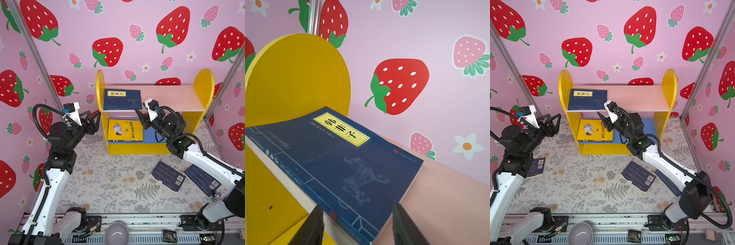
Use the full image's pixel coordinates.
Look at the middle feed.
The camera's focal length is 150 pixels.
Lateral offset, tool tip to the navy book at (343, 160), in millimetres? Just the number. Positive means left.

+14

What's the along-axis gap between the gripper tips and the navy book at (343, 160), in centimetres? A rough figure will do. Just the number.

7

